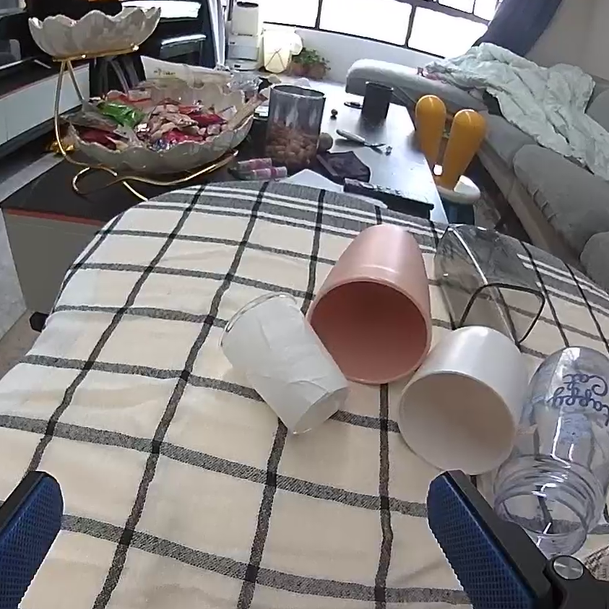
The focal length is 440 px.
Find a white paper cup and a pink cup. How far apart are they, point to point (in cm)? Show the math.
White paper cup: pixel (268, 339), depth: about 22.9 cm
Pink cup: pixel (372, 306), depth: about 24.6 cm
Gap across the image: about 6.4 cm
Depth gap = 24.6 - 22.9 = 1.7 cm
Straight-line distance = sqrt(gap across the image^2 + depth gap^2) = sqrt(6.4^2 + 1.7^2) = 6.6 cm
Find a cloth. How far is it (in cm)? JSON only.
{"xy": [207, 603], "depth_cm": 16.9}
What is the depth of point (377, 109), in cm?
118.3
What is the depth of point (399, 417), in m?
0.23
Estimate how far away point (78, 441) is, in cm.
22.1
